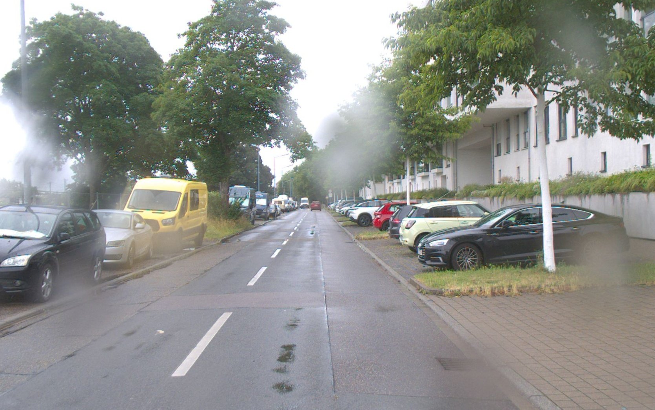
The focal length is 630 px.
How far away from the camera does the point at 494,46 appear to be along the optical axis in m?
9.41

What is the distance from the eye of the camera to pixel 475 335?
763cm

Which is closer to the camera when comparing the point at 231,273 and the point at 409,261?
the point at 231,273

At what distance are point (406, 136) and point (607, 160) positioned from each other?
30.3ft

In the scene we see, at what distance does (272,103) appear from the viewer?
118 feet

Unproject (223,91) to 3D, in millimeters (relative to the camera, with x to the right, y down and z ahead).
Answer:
(-5812, -6015, 35338)

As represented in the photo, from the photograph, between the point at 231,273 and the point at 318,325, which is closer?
the point at 318,325

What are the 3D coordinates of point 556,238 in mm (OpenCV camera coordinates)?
(5000, 708, 13778)

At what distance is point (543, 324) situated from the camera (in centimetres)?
803

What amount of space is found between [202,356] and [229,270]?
28.7 ft

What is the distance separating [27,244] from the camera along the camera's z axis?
10.00 meters

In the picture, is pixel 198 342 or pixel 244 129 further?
pixel 244 129

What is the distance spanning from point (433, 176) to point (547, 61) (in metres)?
57.1

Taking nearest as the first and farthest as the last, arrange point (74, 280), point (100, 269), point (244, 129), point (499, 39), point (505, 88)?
point (499, 39), point (505, 88), point (74, 280), point (100, 269), point (244, 129)

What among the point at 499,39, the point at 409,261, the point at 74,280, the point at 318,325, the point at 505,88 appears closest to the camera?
the point at 318,325

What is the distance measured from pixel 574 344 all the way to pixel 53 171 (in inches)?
2226

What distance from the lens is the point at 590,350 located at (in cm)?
667

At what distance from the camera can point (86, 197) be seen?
179ft

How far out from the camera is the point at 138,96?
58489 mm

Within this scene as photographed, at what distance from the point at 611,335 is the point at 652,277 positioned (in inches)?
177

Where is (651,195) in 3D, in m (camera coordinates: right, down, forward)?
(9.86, -0.28, 19.20)

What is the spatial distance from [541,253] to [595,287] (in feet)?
4.83

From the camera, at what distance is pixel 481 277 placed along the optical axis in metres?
11.8
